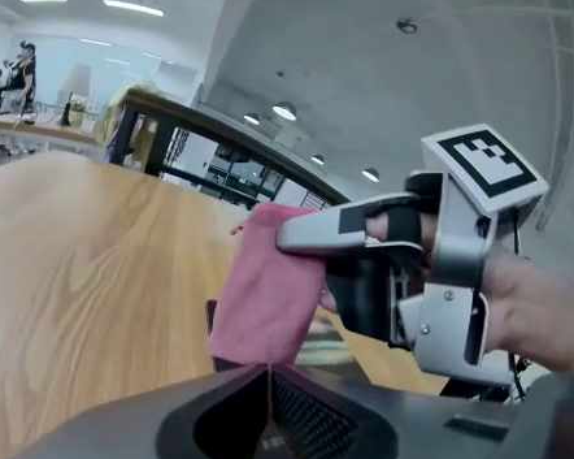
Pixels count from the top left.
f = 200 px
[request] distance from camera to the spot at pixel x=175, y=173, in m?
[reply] 0.717
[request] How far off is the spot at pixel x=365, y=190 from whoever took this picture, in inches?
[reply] 266.2
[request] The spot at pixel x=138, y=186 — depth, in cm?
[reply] 43.2
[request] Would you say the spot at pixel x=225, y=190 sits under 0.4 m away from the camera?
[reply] no
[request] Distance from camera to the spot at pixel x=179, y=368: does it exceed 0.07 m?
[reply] yes
